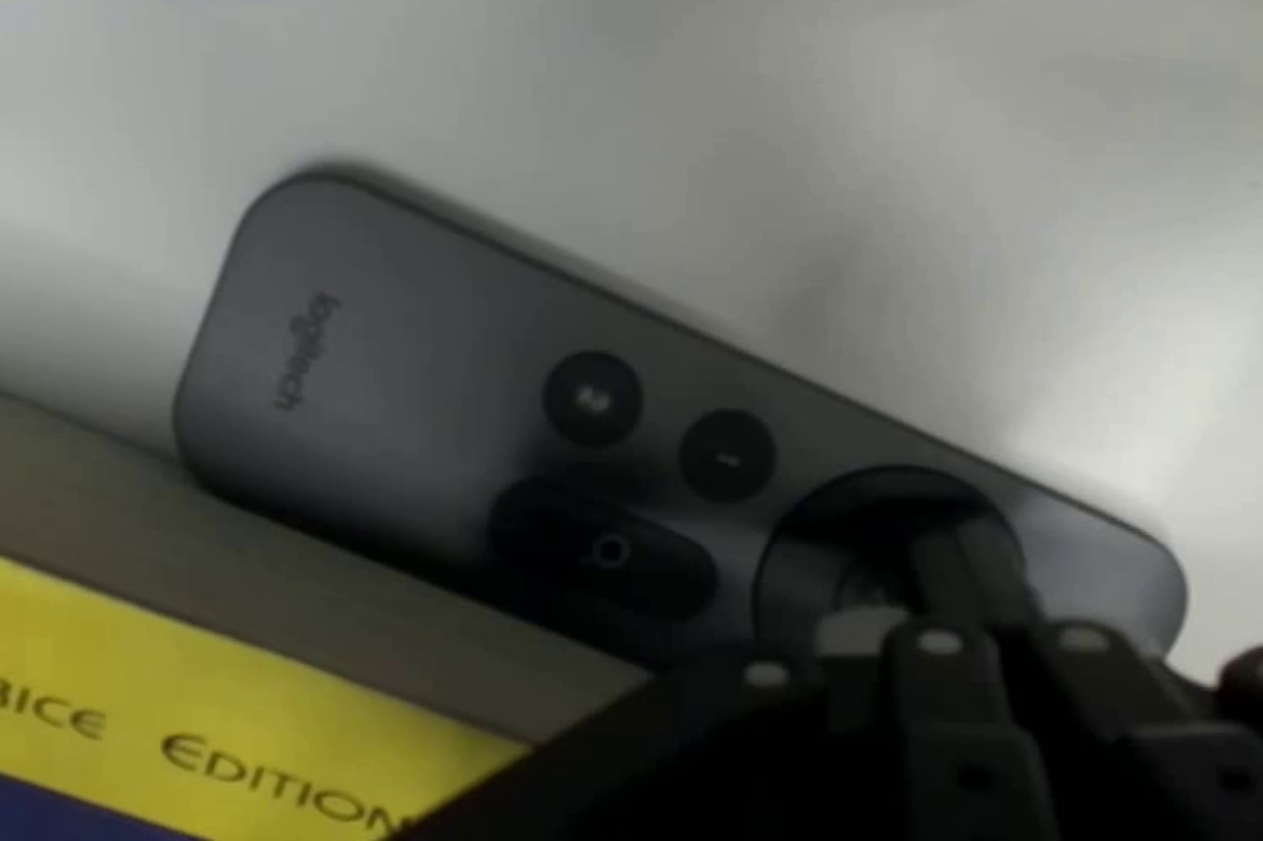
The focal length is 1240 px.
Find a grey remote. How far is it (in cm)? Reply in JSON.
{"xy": [441, 404], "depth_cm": 16.4}
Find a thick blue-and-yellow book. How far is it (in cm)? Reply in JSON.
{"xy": [36, 708], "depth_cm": 13.2}
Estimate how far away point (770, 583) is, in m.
0.172
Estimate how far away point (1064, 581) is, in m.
0.178
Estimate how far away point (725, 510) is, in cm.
17.0
